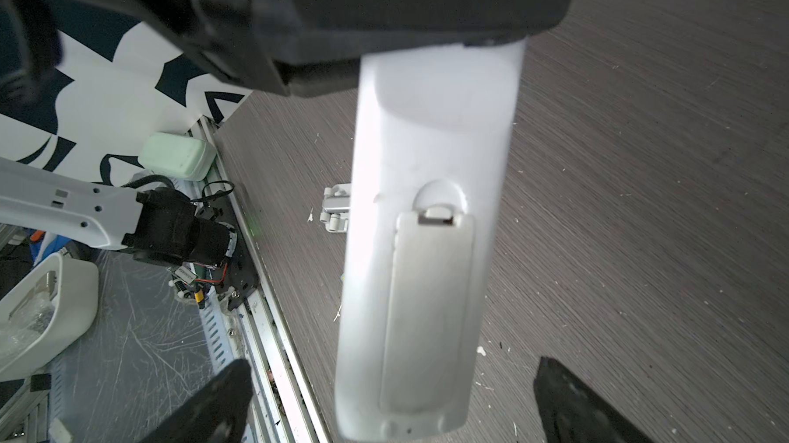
> Scanning the photo bottom row first and moving up, which gets encountered earlier, the remote control or the latch?
[1] the remote control [2] the latch
2
> Using screen coordinates where y increases downward, is the dy needed to move a cursor from the latch to the remote control negative or positive?
[1] negative [2] positive
1
